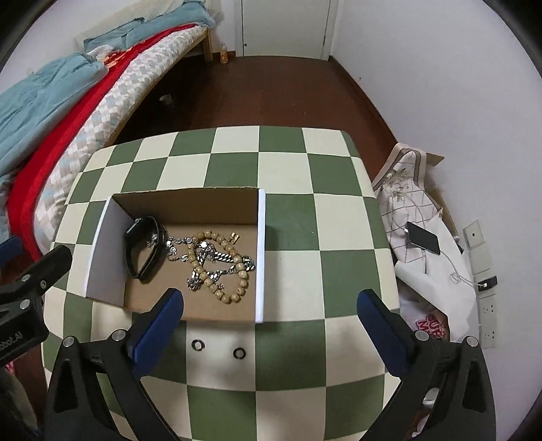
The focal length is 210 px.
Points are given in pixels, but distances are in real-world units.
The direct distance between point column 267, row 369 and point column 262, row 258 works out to 4.8 inches.
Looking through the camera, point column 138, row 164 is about 11.4 inches away.
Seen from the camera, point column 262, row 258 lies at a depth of 6.2 inches.
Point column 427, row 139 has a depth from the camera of 25.3 inches.
